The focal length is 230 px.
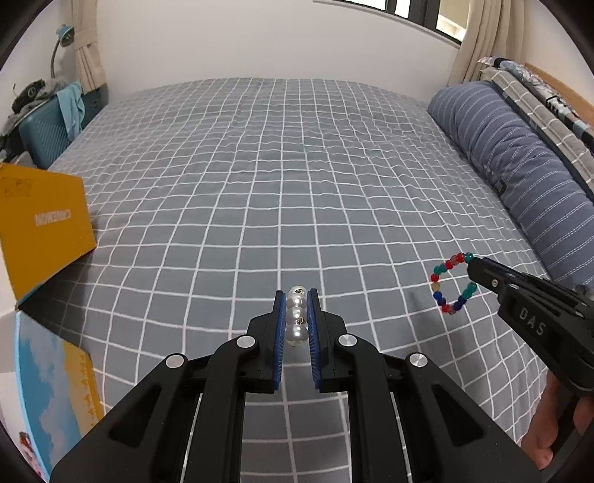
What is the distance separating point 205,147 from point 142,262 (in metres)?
0.33

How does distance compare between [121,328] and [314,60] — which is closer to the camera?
[121,328]

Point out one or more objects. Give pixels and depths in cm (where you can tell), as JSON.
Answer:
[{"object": "colourful box", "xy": [47, 390]}, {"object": "teal suitcase", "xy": [47, 129]}, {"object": "white grid", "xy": [278, 177], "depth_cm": 39.9}, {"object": "bracelet", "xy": [445, 286]}, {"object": "blue striped pillow", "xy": [520, 156]}, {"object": "yellow box", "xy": [39, 227]}]

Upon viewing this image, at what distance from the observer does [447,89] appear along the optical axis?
1.975ft

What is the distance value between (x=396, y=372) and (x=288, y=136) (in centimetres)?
54.0

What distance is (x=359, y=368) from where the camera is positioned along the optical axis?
0.06 meters

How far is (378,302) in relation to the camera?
0.25 metres

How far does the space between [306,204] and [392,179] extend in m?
0.21

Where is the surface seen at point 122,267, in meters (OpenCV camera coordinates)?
(-0.235, 0.034, 0.241)

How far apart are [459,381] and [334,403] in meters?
0.15

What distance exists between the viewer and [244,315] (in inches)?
8.87

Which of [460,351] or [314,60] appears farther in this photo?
[314,60]

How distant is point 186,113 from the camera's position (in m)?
0.59

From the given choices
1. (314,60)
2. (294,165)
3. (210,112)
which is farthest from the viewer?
(314,60)

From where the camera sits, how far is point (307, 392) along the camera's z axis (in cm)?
17.5

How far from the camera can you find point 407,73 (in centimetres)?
73.2

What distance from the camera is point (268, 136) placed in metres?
0.51

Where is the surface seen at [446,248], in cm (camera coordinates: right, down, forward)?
(24.4, 1.1, 31.6)
